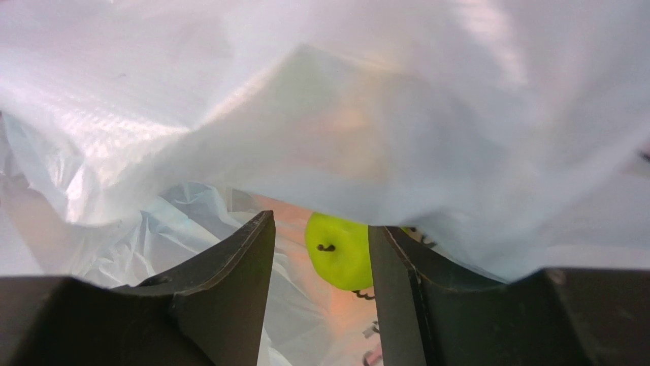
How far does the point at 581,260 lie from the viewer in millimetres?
211

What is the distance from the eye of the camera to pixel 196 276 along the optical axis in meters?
0.077

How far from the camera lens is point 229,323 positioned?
8.0 cm

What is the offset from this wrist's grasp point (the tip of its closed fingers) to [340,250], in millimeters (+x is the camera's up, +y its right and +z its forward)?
(-35, 15, 97)

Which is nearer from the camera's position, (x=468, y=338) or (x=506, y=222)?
(x=468, y=338)

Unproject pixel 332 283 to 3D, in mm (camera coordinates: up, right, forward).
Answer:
(-81, 10, 259)

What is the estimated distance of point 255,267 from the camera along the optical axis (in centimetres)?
11.0

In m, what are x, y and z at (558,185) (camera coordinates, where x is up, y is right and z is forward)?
(-0.002, 0.161, 0.220)

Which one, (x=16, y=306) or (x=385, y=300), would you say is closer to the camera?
(x=16, y=306)

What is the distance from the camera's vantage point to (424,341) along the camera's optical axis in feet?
0.212

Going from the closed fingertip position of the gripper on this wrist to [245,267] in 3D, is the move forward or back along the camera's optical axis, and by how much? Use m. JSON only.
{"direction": "back", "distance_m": 0.054}

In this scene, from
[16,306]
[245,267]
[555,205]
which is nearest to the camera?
[16,306]

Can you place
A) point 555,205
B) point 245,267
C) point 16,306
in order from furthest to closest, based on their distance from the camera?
1. point 555,205
2. point 245,267
3. point 16,306

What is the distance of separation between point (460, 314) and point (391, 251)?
0.047 meters

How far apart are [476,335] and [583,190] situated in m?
0.227

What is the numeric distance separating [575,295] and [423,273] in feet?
0.152

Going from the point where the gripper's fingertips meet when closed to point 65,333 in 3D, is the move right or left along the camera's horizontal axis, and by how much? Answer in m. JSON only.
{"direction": "left", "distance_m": 0.027}

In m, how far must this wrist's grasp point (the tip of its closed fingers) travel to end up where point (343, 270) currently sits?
0.111

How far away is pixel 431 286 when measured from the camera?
0.214 feet

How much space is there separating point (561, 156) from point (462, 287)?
0.208m

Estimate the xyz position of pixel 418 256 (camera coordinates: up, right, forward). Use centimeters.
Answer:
(-2.1, 2.7, 9.1)

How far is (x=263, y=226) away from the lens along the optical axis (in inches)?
4.85

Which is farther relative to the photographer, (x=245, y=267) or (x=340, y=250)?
(x=340, y=250)

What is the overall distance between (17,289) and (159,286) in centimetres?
3.4

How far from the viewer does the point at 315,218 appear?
0.845ft

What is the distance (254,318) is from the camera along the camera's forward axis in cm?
10.9

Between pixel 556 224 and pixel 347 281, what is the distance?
0.490 feet
